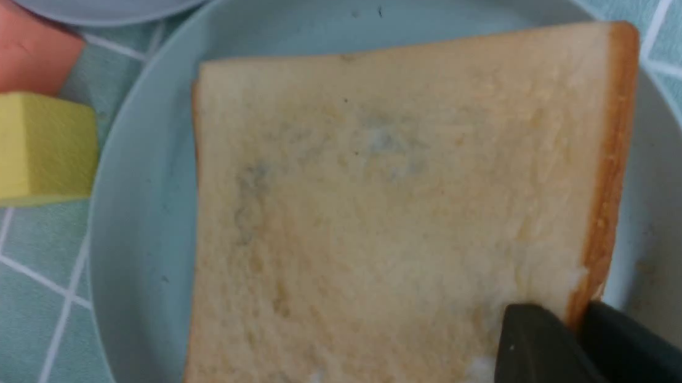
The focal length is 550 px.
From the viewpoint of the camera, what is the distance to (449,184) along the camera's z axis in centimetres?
11.7

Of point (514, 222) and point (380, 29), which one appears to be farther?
point (380, 29)

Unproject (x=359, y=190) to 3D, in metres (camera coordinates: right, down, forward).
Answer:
(0.004, 0.000, 0.125)

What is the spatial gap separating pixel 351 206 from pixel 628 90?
0.060 meters

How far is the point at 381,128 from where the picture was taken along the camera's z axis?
123 millimetres

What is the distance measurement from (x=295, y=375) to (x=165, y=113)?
113mm

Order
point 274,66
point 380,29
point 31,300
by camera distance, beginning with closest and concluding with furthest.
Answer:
point 274,66, point 380,29, point 31,300

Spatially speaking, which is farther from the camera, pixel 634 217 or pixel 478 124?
pixel 634 217

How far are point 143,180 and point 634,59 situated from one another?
164 millimetres

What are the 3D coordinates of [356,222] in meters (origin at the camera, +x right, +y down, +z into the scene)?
(0.004, 0.007, 0.125)

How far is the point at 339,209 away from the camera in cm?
12.6

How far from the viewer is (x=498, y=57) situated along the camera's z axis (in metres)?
0.114

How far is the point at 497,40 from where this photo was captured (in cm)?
11.4

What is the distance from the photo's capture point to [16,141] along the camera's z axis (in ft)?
0.618

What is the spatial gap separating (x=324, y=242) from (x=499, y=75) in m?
0.052

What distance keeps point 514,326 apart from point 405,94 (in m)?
0.053

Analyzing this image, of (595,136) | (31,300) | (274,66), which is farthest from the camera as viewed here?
(31,300)

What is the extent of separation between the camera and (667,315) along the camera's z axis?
0.148 m

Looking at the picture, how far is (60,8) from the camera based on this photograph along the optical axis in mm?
203

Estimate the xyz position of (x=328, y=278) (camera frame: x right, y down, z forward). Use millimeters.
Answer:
(-3, 20, 127)

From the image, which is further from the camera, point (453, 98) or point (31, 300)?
point (31, 300)

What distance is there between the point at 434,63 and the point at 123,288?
141 mm

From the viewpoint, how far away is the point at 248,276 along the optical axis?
13.4 centimetres
